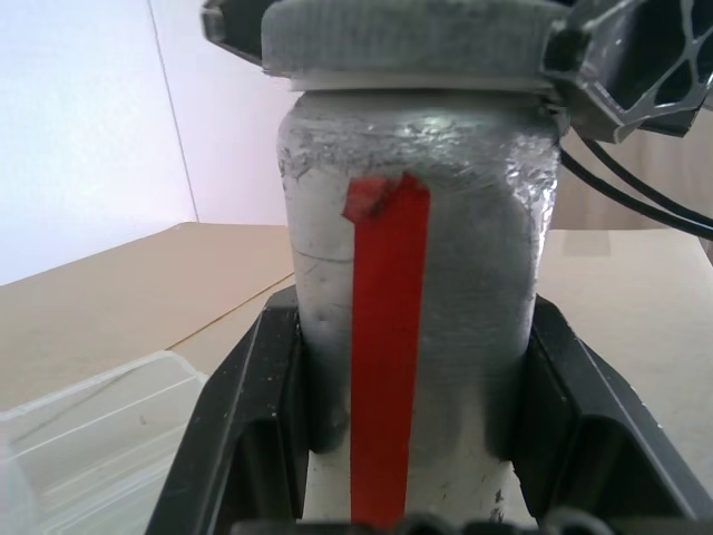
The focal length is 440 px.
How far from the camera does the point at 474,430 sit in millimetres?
70

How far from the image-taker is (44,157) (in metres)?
0.680

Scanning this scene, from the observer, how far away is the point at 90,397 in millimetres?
255

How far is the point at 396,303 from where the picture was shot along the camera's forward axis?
2.39 inches

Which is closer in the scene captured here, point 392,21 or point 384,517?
point 392,21

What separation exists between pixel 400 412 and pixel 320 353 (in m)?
0.015

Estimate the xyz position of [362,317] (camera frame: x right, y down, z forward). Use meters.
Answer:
(0.001, 0.007, 0.062)

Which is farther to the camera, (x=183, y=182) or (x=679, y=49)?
(x=183, y=182)

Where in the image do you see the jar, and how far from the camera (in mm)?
(412, 323), 62 mm

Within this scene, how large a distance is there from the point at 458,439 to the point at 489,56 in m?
0.056

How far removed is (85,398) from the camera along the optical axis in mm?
254

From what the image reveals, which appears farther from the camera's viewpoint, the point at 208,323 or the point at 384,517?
the point at 208,323

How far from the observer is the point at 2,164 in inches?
24.94

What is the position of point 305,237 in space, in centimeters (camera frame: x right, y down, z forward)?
(-0.8, -0.4, 6.4)

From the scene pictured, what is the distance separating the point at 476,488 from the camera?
76mm

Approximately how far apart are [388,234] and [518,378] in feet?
0.109

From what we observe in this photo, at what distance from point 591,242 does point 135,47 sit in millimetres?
831

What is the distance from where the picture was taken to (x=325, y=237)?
62 mm
